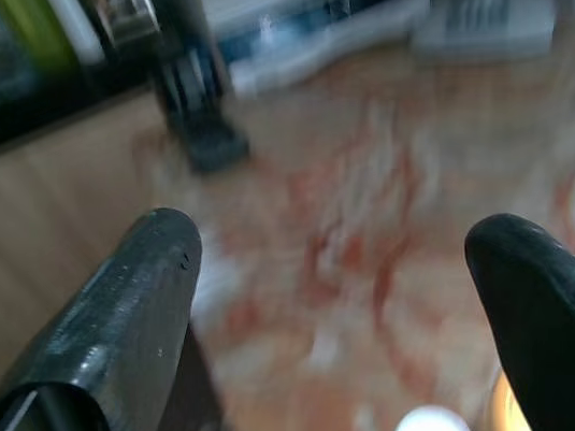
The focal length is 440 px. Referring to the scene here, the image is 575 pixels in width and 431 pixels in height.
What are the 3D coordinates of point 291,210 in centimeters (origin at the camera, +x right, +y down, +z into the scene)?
(0.6, -0.7, 53.1)

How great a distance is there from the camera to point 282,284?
44.9 cm

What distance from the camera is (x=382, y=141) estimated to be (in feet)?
1.943

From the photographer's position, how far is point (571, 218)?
0.412m

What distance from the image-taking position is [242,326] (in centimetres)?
42.6

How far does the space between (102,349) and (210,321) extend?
394 millimetres

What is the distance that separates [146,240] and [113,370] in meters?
0.028

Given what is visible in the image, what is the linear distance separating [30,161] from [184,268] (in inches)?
40.46

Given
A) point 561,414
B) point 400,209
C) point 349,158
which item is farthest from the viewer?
point 349,158

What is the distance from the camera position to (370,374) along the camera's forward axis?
34.8cm

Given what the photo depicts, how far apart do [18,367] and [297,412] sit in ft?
1.023

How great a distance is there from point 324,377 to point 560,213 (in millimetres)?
285

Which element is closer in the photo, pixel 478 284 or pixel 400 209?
pixel 478 284

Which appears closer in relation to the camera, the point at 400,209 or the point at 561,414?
the point at 561,414

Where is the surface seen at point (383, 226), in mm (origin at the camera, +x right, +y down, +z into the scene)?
(104, 12, 467)

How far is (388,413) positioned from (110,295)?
302 mm

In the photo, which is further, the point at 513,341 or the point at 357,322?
the point at 357,322

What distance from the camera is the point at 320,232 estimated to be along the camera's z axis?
0.487 m

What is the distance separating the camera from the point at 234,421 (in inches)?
13.91

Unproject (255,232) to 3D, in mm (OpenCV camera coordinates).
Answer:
(-38, 20, 518)

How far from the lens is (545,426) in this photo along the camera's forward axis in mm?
73

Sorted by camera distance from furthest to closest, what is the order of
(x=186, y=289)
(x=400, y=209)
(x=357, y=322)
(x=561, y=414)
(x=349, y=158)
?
1. (x=349, y=158)
2. (x=400, y=209)
3. (x=357, y=322)
4. (x=186, y=289)
5. (x=561, y=414)

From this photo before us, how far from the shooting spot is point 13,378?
0.063 m
